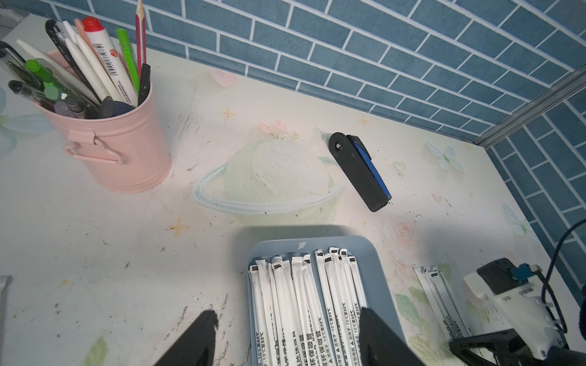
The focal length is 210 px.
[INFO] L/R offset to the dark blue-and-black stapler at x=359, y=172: right by 14 cm
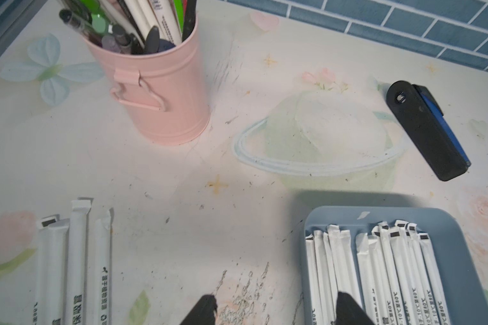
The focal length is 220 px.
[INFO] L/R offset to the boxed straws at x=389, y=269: right by 13 cm
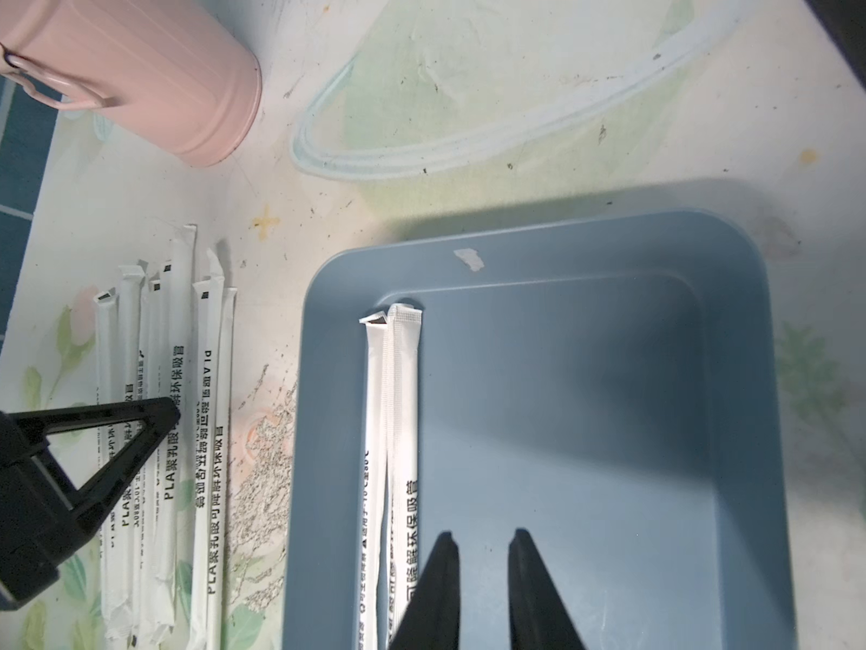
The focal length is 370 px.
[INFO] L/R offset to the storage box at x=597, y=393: right by 6 cm
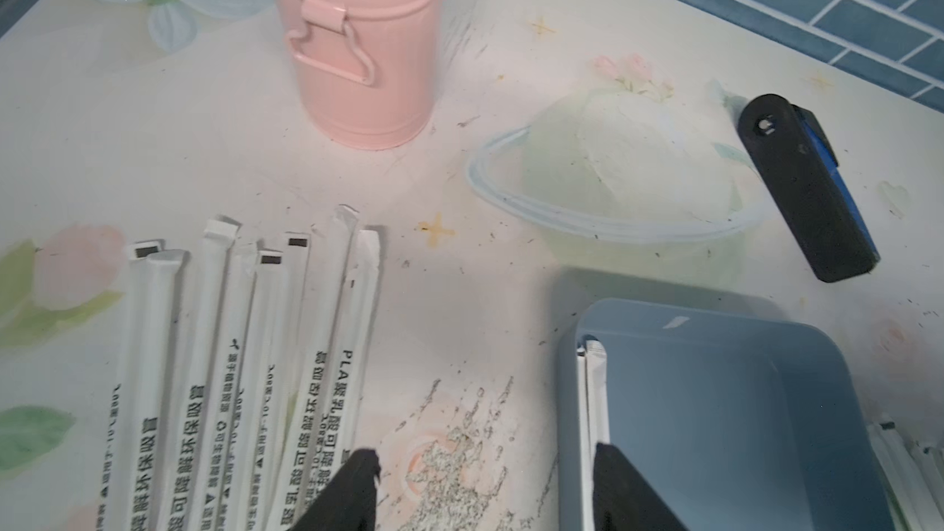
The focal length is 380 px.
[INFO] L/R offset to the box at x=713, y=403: right by 15 cm
